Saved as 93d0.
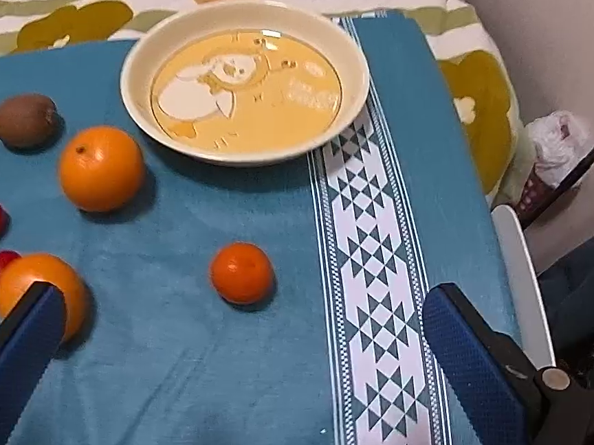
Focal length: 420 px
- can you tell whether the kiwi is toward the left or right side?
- left
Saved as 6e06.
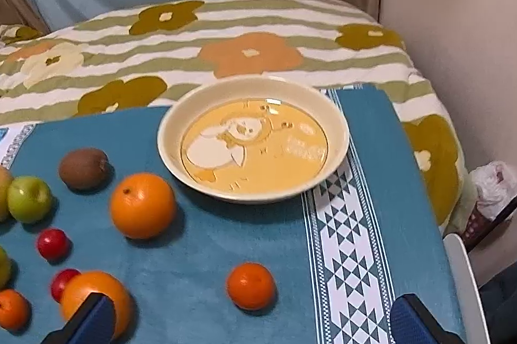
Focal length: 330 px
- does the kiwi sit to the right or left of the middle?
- left
